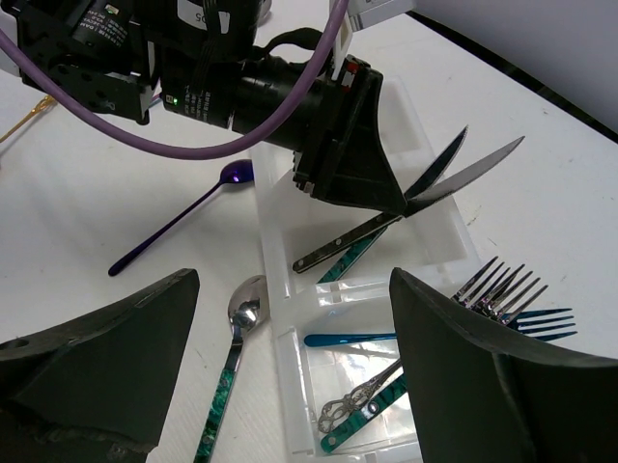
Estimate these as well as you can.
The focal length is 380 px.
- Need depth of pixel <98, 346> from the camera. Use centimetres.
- 8.0 centimetres
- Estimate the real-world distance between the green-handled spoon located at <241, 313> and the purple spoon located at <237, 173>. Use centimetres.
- 16.7 centimetres
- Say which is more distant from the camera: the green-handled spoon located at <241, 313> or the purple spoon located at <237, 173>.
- The purple spoon
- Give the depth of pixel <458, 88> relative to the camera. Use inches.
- 20.5 inches
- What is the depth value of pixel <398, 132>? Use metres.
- 0.424 metres
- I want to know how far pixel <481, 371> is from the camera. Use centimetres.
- 7.3 centimetres
